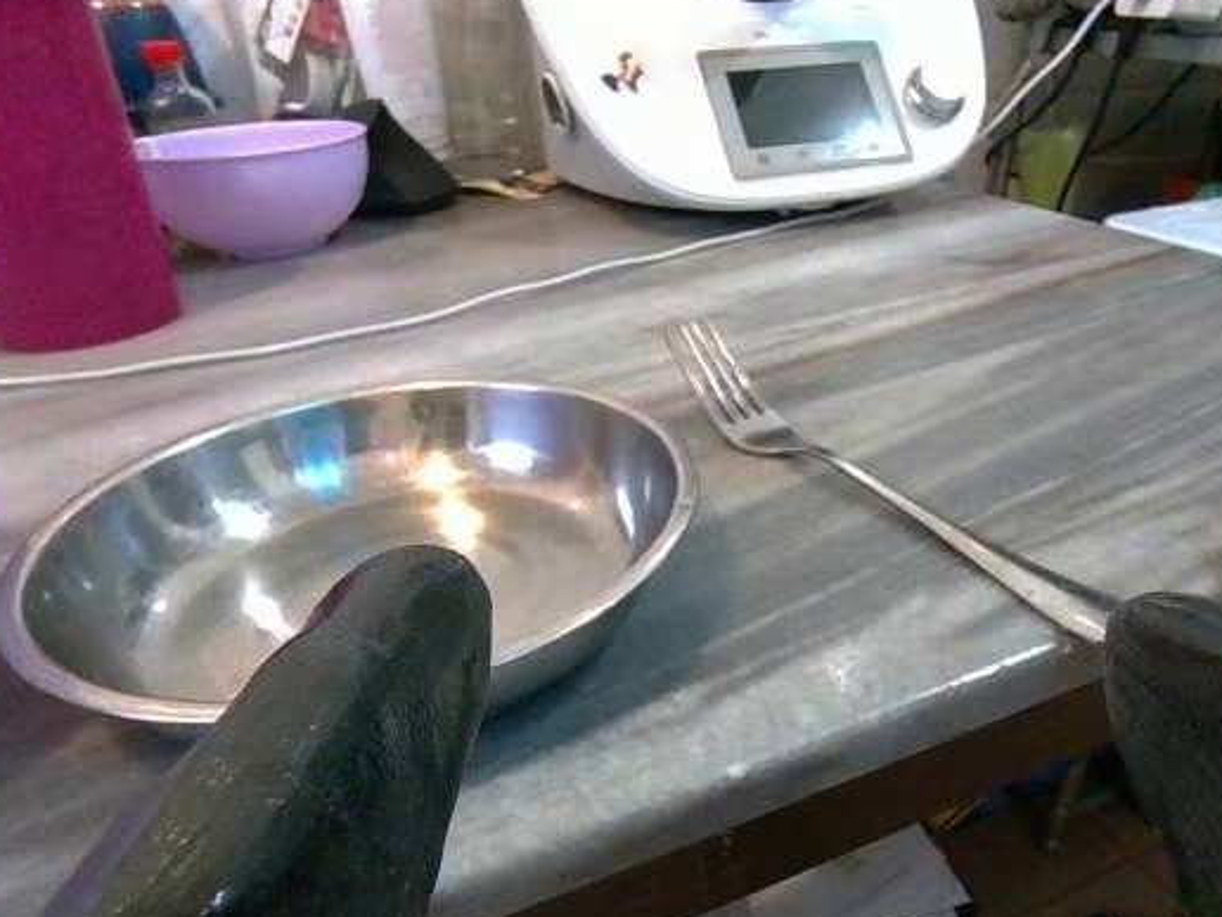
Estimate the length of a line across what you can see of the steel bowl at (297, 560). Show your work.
Physical span ≈ 15.5 cm
Opposite edges: (0, 583), (684, 531)
Span in the image = sqrt((684 - 0)^2 + (583 - 531)^2) = 686 px
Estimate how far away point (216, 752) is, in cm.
6.4
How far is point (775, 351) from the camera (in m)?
0.41
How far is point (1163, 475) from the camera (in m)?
0.31
